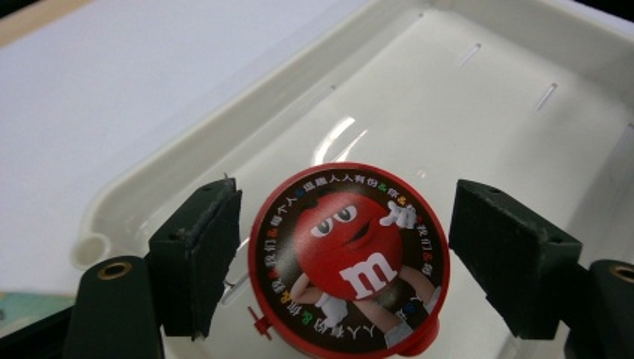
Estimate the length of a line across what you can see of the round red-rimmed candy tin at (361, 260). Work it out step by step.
Real span ≈ 5.6 cm
Edges: (250, 260), (447, 260)
Span in the image = 447 - 250 = 197 px
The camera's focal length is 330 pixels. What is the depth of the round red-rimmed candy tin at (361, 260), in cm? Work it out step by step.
Distance = focal length · real span / span in the image = 330 · 5.6 / 197 = 9.4 cm
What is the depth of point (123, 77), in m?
0.241
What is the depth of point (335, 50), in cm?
22.5
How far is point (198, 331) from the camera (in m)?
0.071
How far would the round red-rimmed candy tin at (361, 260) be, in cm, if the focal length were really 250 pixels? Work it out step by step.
Distance = focal length · real span / span in the image = 250 · 5.6 / 197 = 7.1 cm
